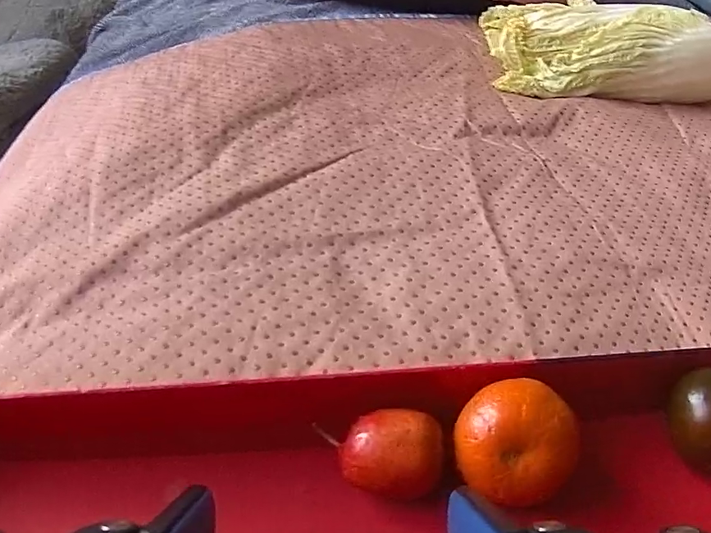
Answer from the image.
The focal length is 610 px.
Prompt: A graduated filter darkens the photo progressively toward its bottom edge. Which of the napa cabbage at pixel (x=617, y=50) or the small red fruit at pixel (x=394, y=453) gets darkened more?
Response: The small red fruit

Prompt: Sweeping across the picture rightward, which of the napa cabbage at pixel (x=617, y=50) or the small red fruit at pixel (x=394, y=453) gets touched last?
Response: The napa cabbage

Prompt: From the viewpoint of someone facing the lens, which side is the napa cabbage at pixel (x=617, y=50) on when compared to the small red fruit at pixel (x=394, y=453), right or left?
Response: Left

